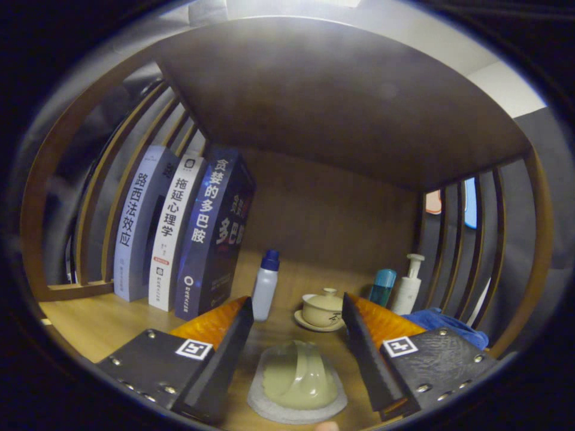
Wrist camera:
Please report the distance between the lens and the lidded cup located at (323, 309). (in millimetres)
around 266 millimetres
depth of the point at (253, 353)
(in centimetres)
around 18.0 centimetres
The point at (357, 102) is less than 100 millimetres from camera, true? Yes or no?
no
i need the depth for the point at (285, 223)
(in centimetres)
around 41.8 centimetres
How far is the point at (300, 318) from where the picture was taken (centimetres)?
around 29.3 centimetres
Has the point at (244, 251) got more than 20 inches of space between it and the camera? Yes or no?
no
